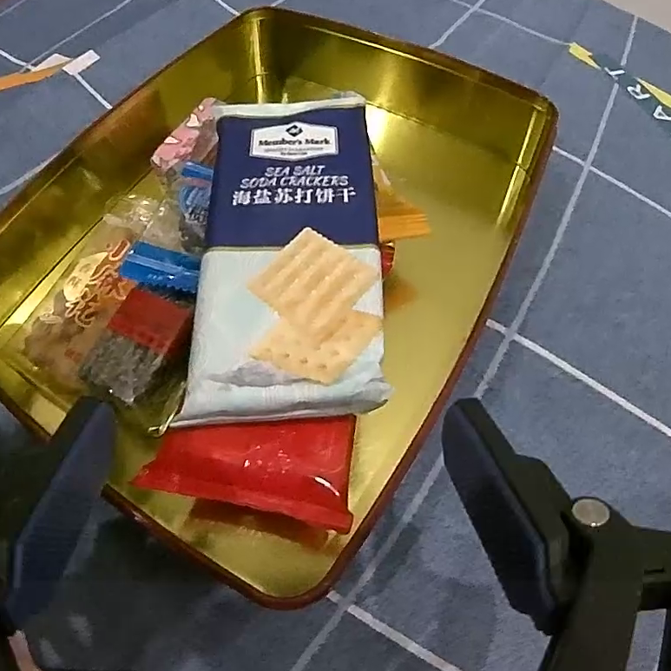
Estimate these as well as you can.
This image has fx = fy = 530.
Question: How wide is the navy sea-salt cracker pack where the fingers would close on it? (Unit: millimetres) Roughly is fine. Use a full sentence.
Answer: The physical width of the navy sea-salt cracker pack comes out to 53 millimeters.

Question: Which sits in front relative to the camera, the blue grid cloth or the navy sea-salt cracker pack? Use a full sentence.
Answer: In the comparison between the blue grid cloth and the navy sea-salt cracker pack, the closer to the camera is the navy sea-salt cracker pack.

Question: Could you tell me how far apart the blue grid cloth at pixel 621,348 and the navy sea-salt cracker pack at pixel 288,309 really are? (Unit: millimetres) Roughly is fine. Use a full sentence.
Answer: Going straight from the blue grid cloth at pixel 621,348 to the navy sea-salt cracker pack at pixel 288,309 covers 157 millimeters.

